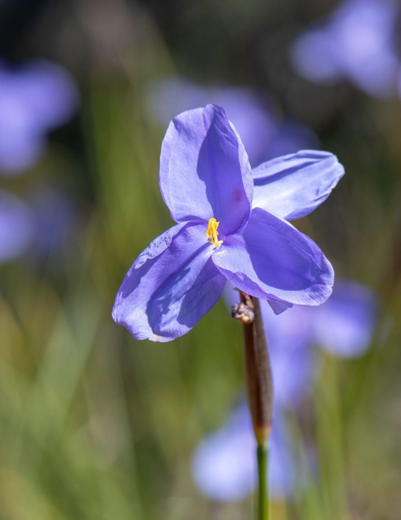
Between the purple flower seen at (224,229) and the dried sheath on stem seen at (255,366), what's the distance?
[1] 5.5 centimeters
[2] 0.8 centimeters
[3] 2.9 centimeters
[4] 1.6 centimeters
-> [3] 2.9 centimeters
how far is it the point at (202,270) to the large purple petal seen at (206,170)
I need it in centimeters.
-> 2.1 centimeters.
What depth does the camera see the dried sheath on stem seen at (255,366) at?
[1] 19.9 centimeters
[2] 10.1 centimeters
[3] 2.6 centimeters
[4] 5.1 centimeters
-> [1] 19.9 centimeters
